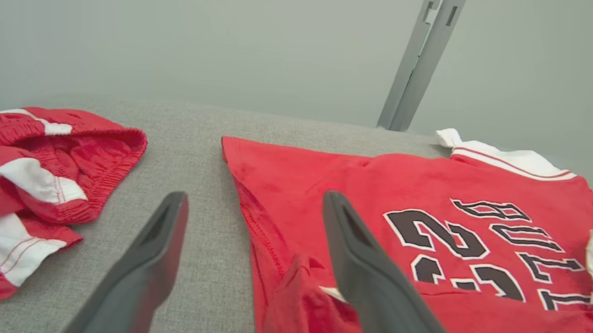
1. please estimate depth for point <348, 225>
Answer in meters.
0.094 meters
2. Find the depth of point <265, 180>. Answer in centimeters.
28.9 centimeters
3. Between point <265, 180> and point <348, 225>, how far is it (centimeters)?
19.9 centimeters
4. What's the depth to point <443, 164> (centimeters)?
38.0 centimeters
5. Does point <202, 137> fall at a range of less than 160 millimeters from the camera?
no
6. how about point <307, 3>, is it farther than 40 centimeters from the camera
yes
